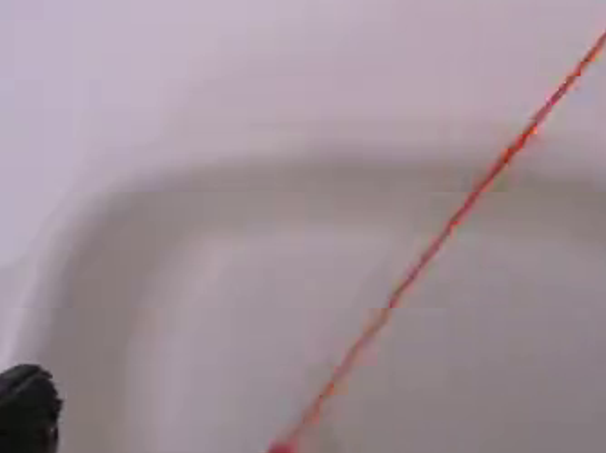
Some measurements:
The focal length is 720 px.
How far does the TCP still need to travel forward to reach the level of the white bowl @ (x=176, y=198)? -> 4.1 inches
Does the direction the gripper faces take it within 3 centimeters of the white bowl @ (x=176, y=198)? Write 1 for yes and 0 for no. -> 0
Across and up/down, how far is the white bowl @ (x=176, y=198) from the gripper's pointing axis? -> left by 2.5 inches / down by 1.2 inches
